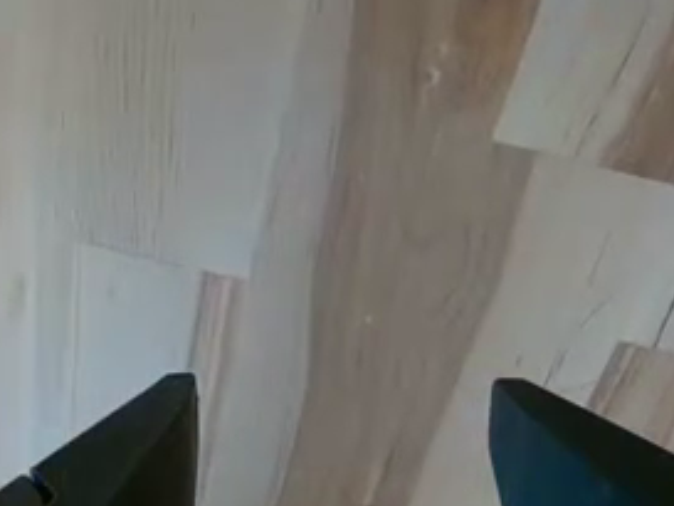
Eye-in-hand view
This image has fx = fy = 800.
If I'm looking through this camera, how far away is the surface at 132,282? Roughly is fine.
20 centimeters.
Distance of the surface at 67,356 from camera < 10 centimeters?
No.
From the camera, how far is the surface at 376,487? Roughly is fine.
22 centimeters.
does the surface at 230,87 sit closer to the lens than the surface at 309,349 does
Yes.
